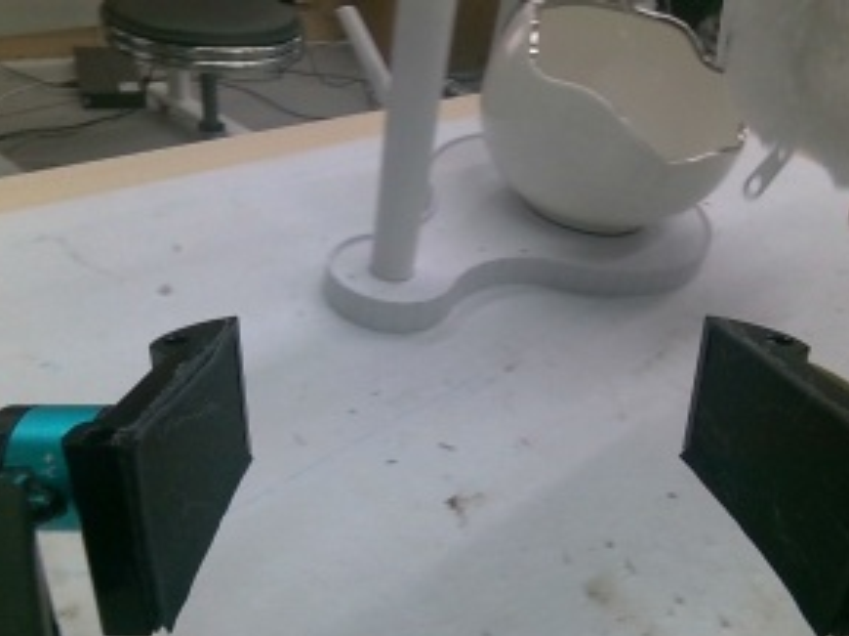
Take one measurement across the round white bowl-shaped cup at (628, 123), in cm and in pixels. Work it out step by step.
Real size ≈ 12.8 cm
Endpoints: (485, 95), (740, 146)
Size in the image = √((740 − 485)² + (146 − 95)²) = 260 px
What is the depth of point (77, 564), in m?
0.175
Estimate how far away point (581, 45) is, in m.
0.336
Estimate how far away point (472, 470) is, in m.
0.220
